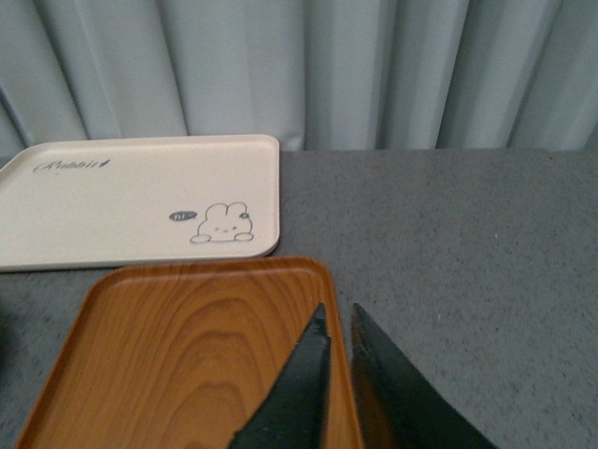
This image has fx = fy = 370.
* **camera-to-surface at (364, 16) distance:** 45.3cm.
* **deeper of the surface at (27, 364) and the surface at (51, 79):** The surface at (51, 79).
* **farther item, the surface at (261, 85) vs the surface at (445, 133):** The surface at (445, 133).
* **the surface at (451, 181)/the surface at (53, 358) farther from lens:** The surface at (451, 181).
